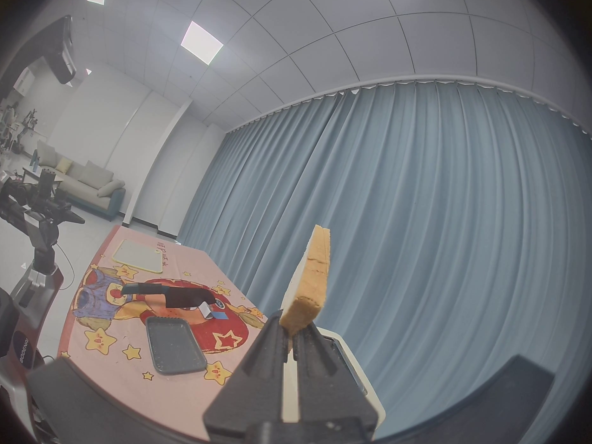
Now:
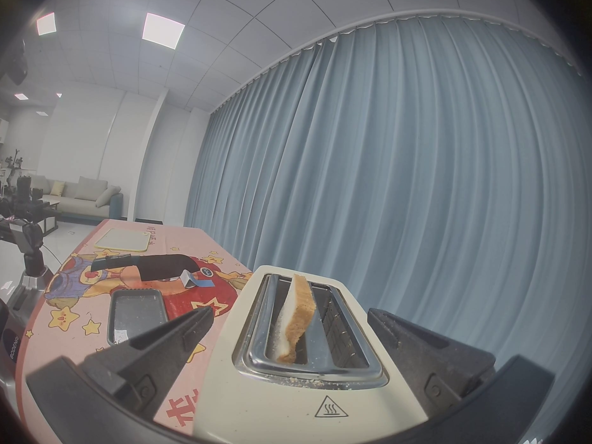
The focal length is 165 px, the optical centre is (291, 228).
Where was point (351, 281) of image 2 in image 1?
[337, 323]
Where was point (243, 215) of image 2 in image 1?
[243, 242]
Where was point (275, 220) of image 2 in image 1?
[275, 254]
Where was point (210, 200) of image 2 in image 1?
[212, 218]
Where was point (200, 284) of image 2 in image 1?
[217, 316]
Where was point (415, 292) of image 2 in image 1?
[393, 339]
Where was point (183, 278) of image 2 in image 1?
[203, 309]
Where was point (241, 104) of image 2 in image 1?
[258, 133]
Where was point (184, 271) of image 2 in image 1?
[204, 303]
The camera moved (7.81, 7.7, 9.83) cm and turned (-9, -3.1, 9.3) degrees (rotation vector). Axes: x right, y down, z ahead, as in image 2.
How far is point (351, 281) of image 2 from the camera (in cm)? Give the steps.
In image 1: (337, 323)
Lens distortion: too large to triangulate
Depth by eye ≈ 80.2 cm
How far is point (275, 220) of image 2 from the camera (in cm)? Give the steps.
In image 1: (275, 254)
Lens distortion: small
With the camera's turn undone = (275, 254) rotated by (9, 3.1, -9.3) degrees = (286, 229)
Disparity in x = 286 − 275 = 11 px
Pixels from centre = 286 − 291 = -5 px
Depth = (focal length × move right − pixels from centre × move ahead) ÷ disparity = (165 × 7.81 − (-5) × 9.83) ÷ 11 = (1288.65 − (-49.15)) ÷ 11 = 1337.8 ÷ 11 = 121.6 cm
